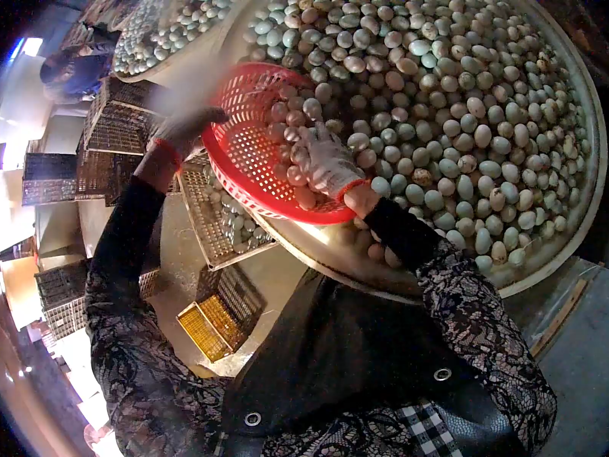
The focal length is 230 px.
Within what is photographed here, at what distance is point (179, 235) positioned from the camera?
1.579m

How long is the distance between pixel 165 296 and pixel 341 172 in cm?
195.0

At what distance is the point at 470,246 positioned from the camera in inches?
15.46

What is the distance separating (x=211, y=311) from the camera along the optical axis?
1.463m

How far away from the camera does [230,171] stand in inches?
17.04

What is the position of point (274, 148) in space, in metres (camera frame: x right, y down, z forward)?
(-0.071, -0.182, 0.509)

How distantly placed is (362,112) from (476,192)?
311mm

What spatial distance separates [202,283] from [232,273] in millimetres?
276

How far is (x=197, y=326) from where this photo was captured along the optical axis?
148.6cm

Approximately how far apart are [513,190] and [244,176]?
1.837ft

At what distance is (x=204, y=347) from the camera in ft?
4.771

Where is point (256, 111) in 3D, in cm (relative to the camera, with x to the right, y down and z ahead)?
(-12.0, -28.2, 50.7)

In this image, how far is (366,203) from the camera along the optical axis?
0.352m

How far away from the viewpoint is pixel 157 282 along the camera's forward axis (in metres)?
1.664

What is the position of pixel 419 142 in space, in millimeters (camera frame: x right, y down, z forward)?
(250, -192, 445)

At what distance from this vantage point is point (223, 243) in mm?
897
